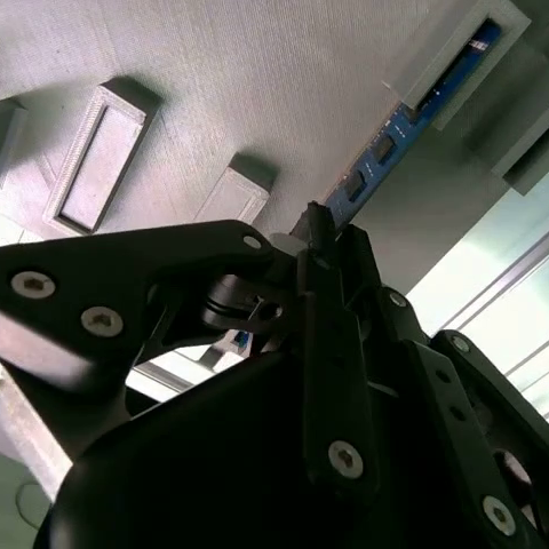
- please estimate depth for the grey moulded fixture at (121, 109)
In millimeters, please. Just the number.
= 144
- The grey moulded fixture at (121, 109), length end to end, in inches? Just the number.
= 2.4
